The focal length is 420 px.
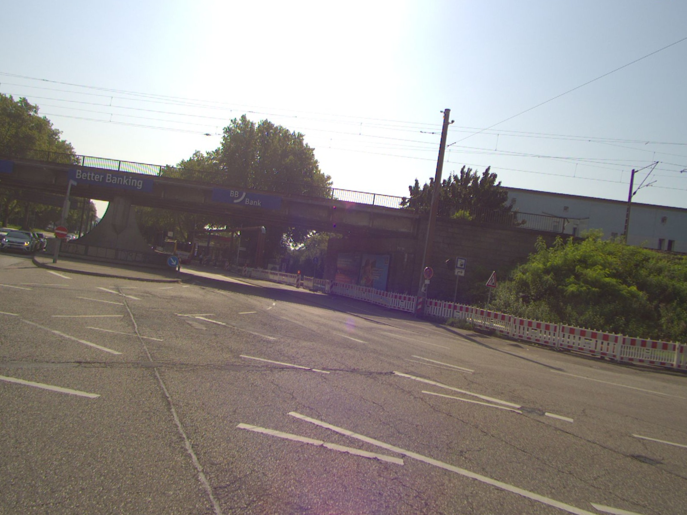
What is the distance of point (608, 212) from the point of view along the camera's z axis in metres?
53.0

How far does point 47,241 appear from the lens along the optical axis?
27281 millimetres

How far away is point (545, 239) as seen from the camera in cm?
2804

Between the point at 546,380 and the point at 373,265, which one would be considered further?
the point at 373,265

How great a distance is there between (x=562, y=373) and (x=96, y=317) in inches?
472

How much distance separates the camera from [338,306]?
24.5 m

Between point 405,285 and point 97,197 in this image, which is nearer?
point 405,285

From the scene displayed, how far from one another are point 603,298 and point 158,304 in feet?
66.9

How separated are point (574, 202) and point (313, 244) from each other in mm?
32831

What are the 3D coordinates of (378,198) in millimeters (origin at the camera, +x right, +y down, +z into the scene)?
(2414, -3877, 29201)

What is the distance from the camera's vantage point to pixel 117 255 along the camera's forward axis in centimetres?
3152

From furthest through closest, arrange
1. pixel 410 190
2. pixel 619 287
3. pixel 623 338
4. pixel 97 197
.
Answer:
pixel 410 190 → pixel 97 197 → pixel 619 287 → pixel 623 338

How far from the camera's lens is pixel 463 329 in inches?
833

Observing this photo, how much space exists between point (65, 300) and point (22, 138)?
6359 centimetres

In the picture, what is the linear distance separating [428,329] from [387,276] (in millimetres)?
10336

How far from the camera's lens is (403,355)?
10.2 meters

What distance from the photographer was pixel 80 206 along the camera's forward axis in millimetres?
73335

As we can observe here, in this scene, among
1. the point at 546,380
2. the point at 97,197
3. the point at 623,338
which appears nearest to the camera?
the point at 546,380

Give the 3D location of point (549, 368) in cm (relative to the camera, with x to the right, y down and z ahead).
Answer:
(607, 317, 1257)

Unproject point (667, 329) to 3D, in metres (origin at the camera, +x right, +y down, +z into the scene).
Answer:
(14.53, 3.14, 19.33)

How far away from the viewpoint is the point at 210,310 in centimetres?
1287

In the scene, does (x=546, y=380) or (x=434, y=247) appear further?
(x=434, y=247)

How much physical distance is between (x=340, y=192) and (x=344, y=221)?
2.12 meters
